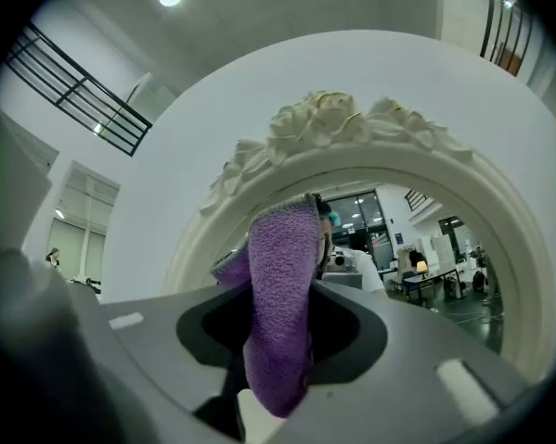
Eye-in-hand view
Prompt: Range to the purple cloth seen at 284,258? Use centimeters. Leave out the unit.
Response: 9.5

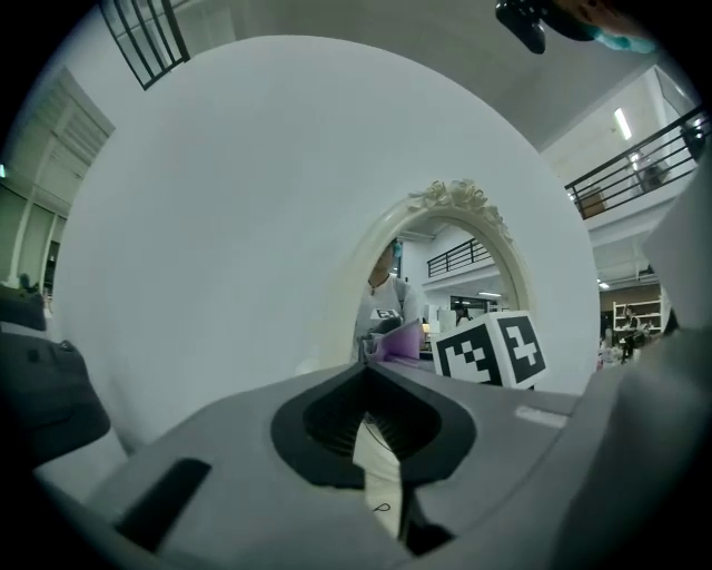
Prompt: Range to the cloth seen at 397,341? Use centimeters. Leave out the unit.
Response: 23.9

